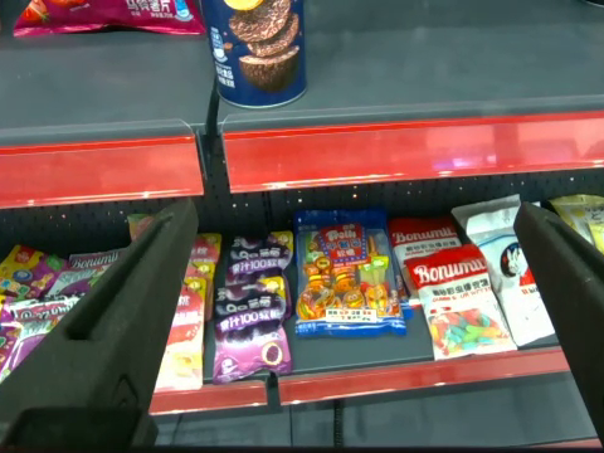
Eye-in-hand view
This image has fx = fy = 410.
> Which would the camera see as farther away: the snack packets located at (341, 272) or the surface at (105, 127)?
snack packets located at (341, 272)
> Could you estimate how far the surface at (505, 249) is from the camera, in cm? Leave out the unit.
64.7
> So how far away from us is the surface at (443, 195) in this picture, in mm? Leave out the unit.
752
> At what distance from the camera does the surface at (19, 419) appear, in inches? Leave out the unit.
2.5
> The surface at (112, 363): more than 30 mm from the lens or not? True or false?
True
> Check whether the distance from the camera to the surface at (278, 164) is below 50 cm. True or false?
True
